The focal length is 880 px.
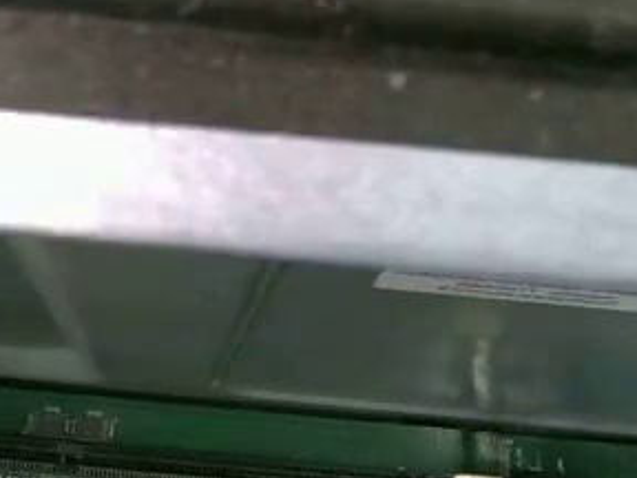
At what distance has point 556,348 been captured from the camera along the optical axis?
0.113m

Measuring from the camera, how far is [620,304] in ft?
0.295

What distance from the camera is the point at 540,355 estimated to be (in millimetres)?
118

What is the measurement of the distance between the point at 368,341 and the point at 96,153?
0.276 ft

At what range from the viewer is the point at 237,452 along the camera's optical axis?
0.177 meters

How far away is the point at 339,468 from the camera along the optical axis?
179 millimetres

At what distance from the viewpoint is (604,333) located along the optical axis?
10.2 cm

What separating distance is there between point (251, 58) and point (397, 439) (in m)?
0.153

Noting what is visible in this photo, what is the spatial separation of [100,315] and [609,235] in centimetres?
8.6

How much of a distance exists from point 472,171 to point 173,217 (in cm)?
1.3

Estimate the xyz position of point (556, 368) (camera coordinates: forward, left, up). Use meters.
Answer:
(0.127, -0.032, -0.018)

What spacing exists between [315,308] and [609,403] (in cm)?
7.7

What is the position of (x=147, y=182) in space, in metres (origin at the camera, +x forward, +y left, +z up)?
(0.036, 0.007, 0.002)

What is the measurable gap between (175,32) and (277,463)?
0.149m

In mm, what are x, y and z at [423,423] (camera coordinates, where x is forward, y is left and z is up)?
(185, -21, -38)

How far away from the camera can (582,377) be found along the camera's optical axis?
13.1 cm

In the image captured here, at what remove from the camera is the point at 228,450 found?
17.7cm

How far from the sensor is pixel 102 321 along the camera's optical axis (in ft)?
0.385
